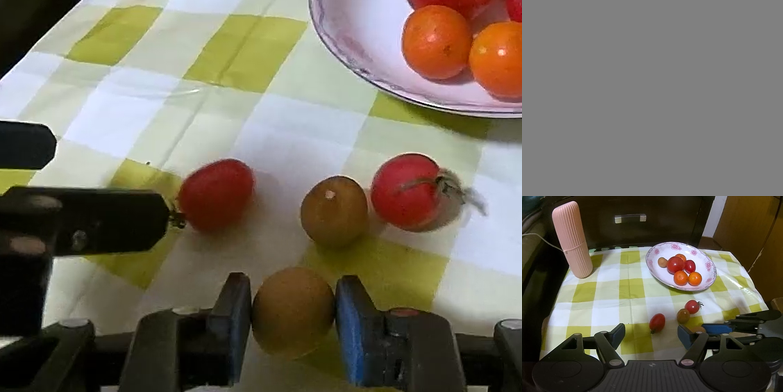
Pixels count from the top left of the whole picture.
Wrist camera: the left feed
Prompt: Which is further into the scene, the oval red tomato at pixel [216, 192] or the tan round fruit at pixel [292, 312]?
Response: the oval red tomato

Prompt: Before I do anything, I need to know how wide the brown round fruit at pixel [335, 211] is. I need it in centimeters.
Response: about 2.7 centimeters

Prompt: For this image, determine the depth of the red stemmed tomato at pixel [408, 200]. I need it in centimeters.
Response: about 18.5 centimeters

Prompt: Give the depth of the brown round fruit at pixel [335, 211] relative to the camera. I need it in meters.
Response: about 0.189 meters

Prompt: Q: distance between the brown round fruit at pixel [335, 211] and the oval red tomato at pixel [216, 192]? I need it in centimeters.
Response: about 4.9 centimeters

